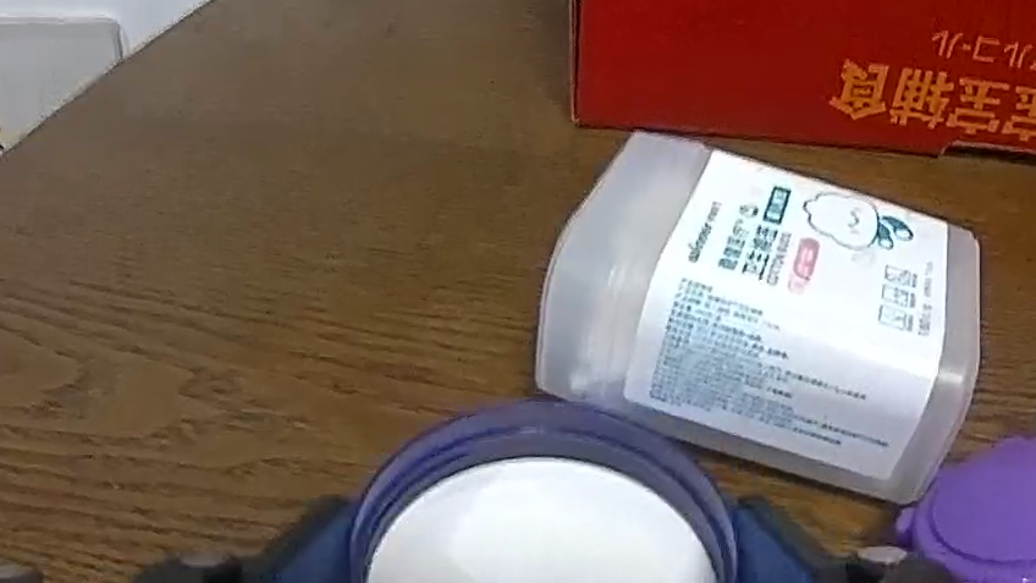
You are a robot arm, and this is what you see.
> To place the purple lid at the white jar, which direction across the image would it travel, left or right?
left
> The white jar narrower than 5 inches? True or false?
true
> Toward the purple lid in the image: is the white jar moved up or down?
down
